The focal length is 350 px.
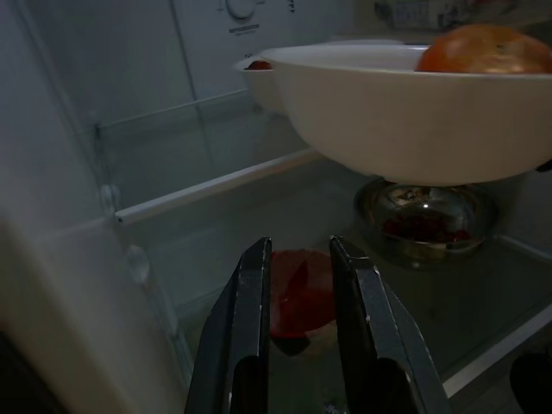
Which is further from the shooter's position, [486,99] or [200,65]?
[200,65]

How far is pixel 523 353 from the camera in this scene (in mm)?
349

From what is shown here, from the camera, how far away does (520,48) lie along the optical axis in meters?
0.181

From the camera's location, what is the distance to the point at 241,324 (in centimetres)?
7.2

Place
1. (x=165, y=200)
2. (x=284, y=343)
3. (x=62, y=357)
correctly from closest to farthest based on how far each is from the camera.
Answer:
(x=62, y=357) → (x=165, y=200) → (x=284, y=343)

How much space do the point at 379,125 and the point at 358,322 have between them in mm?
103

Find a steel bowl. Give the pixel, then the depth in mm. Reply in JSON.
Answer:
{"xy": [427, 216], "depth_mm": 481}

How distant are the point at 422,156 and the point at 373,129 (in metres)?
0.025

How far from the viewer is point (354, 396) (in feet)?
0.246

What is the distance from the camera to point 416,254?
1.316 feet

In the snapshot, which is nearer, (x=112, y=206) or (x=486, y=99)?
(x=486, y=99)

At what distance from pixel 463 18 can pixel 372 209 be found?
241mm

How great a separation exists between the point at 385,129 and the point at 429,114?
2.0 centimetres

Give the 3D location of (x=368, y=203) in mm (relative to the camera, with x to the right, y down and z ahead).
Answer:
(119, -2, 475)

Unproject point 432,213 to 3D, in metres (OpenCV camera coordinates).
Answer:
(0.208, 0.011, 0.481)

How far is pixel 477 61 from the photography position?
0.597 feet

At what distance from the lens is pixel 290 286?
414mm

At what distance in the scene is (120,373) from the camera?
4.72 inches
